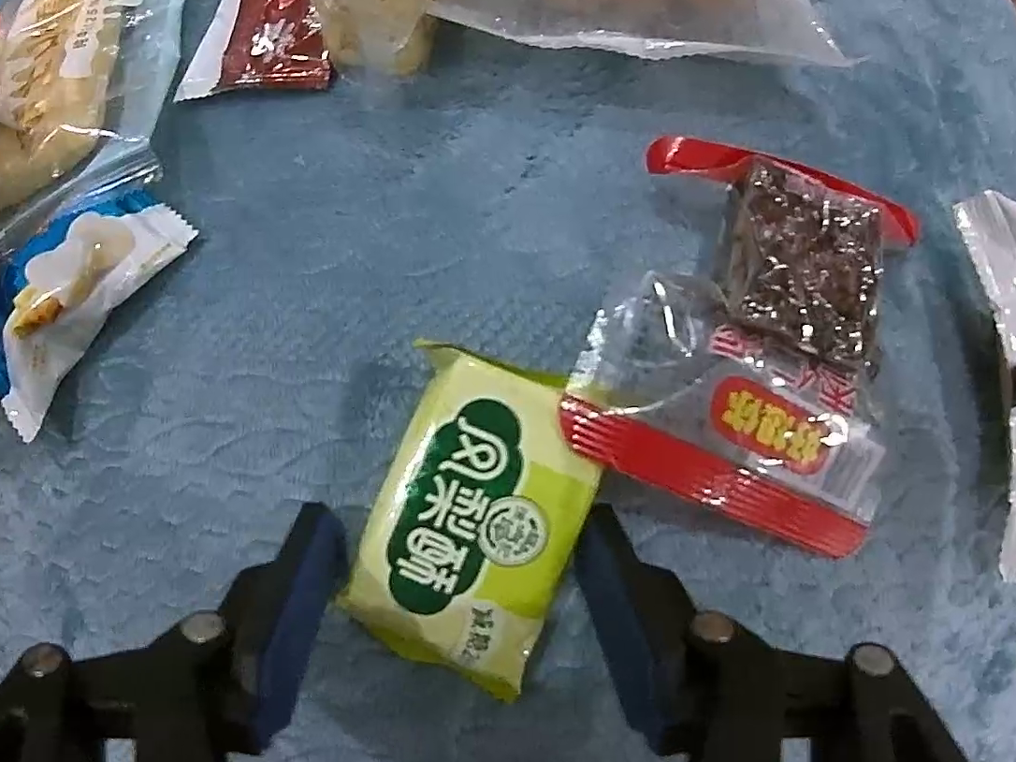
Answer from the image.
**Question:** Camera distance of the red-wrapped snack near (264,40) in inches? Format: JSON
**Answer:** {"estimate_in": 5.9}

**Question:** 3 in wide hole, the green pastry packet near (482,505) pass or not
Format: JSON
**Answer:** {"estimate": true}

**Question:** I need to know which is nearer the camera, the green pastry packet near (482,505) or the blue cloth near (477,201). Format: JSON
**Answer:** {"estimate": "green pastry packet"}

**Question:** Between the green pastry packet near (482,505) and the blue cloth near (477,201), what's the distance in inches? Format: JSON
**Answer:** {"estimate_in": 2.9}

